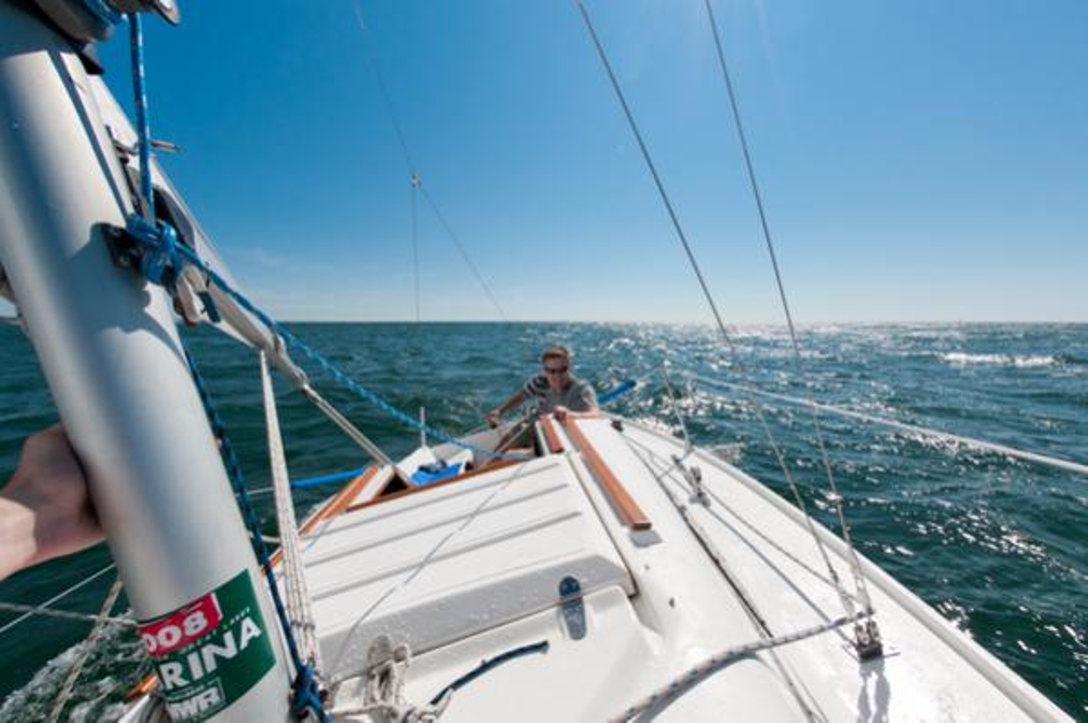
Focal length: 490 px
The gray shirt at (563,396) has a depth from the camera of 10 feet.
